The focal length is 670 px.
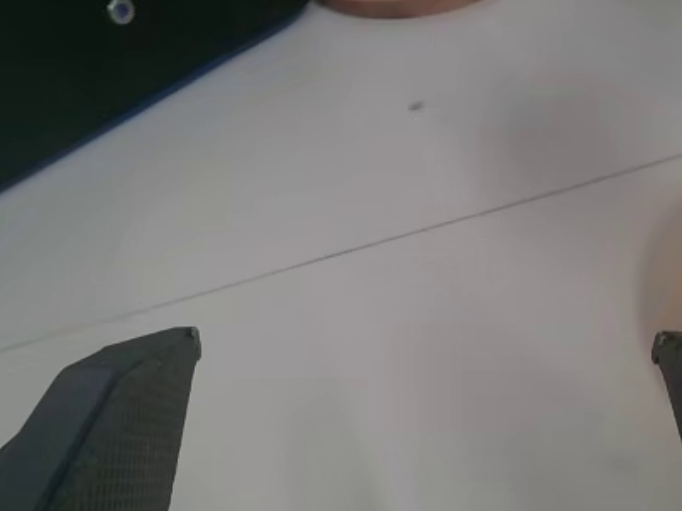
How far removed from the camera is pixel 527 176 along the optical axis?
279 millimetres

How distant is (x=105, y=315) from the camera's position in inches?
10.23

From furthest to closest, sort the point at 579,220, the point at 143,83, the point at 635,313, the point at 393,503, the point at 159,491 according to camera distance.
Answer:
the point at 143,83, the point at 579,220, the point at 635,313, the point at 393,503, the point at 159,491

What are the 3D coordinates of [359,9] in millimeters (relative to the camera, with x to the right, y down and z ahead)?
(12, -153, 426)

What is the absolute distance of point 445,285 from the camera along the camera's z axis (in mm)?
242

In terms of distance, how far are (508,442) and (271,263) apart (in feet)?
0.39

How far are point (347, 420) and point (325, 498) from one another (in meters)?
0.03

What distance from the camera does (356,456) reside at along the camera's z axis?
7.65 inches

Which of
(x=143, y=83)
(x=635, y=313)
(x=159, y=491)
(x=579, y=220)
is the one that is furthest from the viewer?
(x=143, y=83)

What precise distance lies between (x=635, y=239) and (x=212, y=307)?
0.16 m

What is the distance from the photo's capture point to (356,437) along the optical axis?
199mm

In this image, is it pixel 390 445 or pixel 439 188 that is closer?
pixel 390 445

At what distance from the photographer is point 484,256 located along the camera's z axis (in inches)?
9.83

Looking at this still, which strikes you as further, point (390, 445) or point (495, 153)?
point (495, 153)

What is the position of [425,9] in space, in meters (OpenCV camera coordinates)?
(0.052, -0.150, 0.415)

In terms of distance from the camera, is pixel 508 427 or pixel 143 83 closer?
pixel 508 427

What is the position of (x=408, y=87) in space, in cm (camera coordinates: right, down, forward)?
(3.5, -8.7, 35.2)

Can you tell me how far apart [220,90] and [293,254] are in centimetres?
15.3

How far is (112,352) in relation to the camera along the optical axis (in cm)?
8.4

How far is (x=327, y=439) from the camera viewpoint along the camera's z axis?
0.20 metres

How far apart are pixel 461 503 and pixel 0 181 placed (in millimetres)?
276

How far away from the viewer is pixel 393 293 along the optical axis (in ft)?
0.80

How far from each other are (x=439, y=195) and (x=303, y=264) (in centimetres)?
6.5
